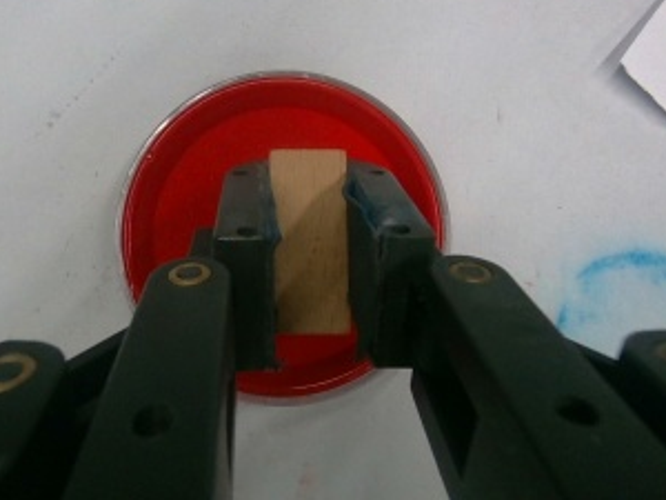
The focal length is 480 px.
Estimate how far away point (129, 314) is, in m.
0.127
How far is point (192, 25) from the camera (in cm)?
13.2
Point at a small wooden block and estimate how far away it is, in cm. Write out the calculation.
Position in the image: (307, 172)
Edges: (307, 151), (312, 331)
Span in pixels = sqrt((312 - 307)^2 + (331 - 151)^2) = 180 px
Actual span: about 3.5 cm
Depth = focal length * actual span / span in pixels = 480 * 3.5 / 180 = 9.3 cm
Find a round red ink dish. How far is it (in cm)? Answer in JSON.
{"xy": [265, 112], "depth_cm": 11.9}
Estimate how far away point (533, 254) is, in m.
0.126
